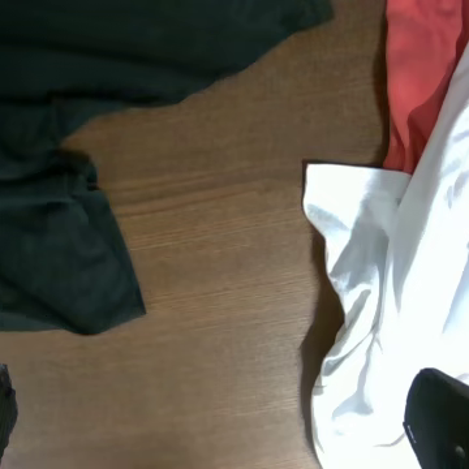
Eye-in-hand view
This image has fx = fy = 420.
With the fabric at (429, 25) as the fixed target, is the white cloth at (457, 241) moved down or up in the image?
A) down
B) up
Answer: B
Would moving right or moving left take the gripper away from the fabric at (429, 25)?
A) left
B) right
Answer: A
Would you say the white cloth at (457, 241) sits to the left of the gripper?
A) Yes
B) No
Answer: B
